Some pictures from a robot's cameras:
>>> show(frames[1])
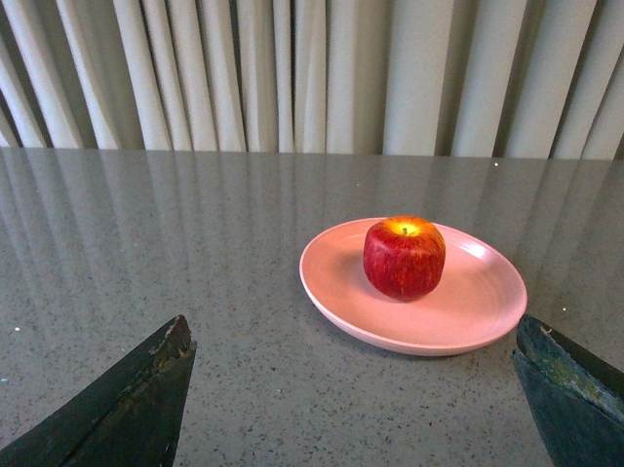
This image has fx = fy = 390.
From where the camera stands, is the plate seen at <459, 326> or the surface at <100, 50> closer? plate seen at <459, 326>
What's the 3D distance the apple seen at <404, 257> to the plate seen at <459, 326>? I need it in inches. 2.9
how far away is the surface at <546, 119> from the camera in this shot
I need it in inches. 26.8
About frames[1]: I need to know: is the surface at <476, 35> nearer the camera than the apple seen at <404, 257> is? no
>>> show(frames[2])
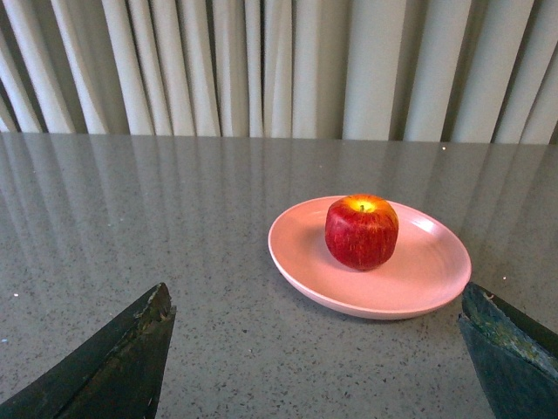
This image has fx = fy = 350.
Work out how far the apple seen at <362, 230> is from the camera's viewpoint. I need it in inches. 11.9
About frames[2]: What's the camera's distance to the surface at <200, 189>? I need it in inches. 20.0
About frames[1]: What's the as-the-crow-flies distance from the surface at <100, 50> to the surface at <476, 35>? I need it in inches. 24.8
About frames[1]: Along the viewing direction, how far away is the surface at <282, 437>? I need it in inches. 9.1
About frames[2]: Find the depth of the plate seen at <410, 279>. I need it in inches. 12.9
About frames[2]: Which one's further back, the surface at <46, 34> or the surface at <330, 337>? surface at <46, 34>
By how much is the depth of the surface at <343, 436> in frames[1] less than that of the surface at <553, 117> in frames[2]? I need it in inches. 18.0
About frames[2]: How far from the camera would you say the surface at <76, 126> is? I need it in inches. 29.4
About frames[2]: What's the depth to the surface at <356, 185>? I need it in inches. 20.9
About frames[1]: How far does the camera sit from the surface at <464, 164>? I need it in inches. 27.0
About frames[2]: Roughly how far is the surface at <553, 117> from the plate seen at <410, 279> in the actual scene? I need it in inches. 24.1
